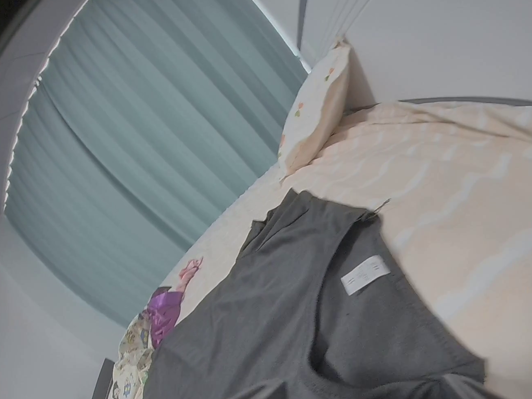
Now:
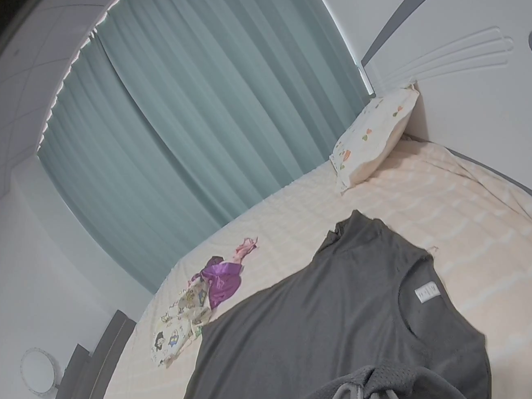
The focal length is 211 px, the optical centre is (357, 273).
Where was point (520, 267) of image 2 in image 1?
out of view
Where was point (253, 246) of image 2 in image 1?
[196, 267]
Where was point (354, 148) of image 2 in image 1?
[289, 129]
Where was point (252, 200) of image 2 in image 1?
[212, 219]
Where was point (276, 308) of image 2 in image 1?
[194, 343]
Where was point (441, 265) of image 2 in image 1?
[395, 233]
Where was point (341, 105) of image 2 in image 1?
[288, 101]
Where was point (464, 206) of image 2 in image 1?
[424, 149]
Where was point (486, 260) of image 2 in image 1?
[475, 210]
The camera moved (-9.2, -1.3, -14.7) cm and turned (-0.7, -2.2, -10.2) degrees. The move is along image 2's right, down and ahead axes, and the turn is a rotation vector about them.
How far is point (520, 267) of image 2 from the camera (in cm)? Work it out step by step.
Match in image 1: out of view, so can't triangulate
Depth by eye ≈ 25.1 cm
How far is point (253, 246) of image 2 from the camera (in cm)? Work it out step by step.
Match in image 1: (196, 267)
Lens distortion: too large to triangulate
Depth by eye ≈ 75.2 cm
